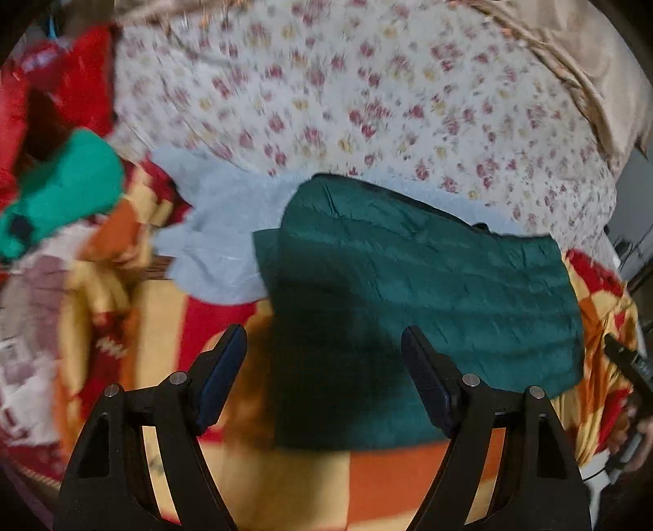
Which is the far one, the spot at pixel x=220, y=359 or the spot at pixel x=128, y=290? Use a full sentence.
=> Depth comparison of the spot at pixel x=220, y=359 and the spot at pixel x=128, y=290: the farther is the spot at pixel x=128, y=290.
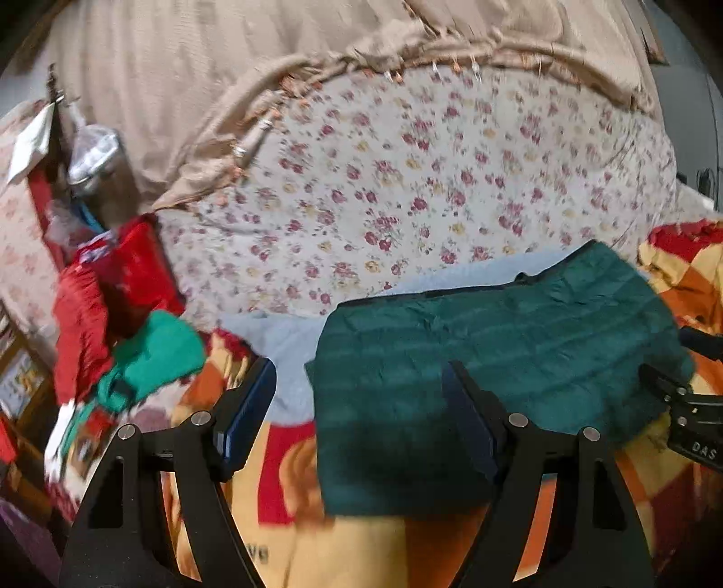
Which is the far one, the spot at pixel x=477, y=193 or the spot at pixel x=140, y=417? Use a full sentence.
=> Depth comparison of the spot at pixel x=477, y=193 and the spot at pixel x=140, y=417: the farther is the spot at pixel x=477, y=193.
